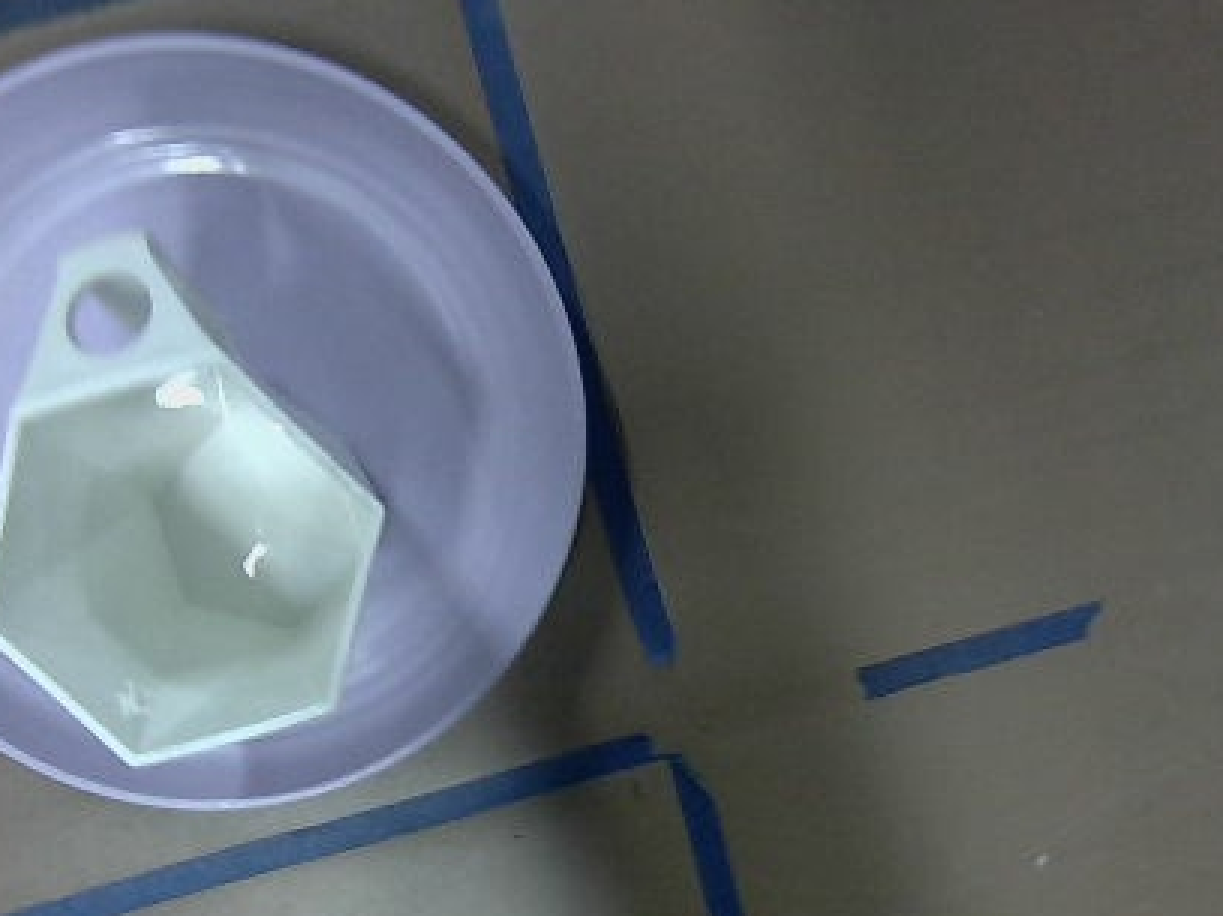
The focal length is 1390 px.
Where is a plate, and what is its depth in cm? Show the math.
Location: (377, 283)
Opposite edges: (193, 34), (193, 806)
Size in the image = 806 − 34 = 772 px
Real size ≈ 20.0 cm
Distance = focal length × real size / size in the image = 1390 × 20.0 / 772 = 36.0 cm
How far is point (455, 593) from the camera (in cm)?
39.2
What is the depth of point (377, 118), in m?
0.358
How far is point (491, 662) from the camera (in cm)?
37.9
